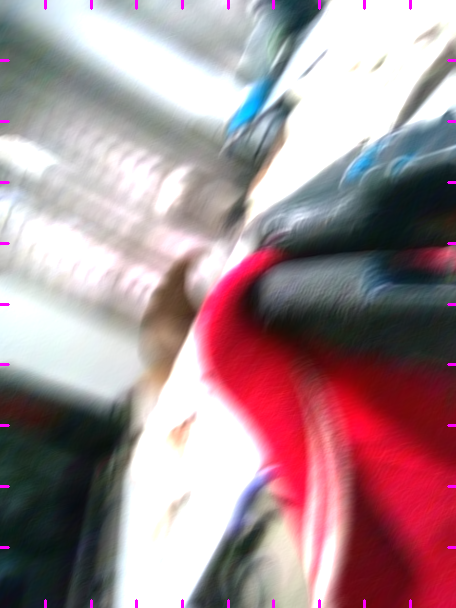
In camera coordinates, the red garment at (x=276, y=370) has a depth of 8 centimetres.
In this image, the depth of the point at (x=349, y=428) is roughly 9 centimetres.
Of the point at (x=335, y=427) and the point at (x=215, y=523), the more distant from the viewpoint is the point at (x=215, y=523).
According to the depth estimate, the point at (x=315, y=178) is 7 centimetres from the camera.
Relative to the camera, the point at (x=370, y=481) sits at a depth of 9 centimetres.
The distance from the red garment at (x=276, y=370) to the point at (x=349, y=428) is 2 centimetres.
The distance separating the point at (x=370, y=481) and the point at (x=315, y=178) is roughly 7 centimetres.
